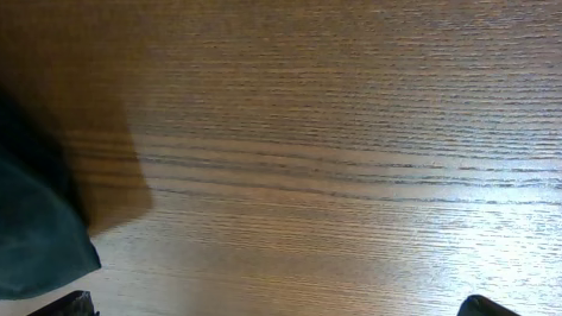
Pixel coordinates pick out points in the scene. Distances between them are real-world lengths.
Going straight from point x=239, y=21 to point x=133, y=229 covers 15 centimeters.
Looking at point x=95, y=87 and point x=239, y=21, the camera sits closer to point x=239, y=21.
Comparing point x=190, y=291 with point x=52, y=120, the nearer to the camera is point x=52, y=120.
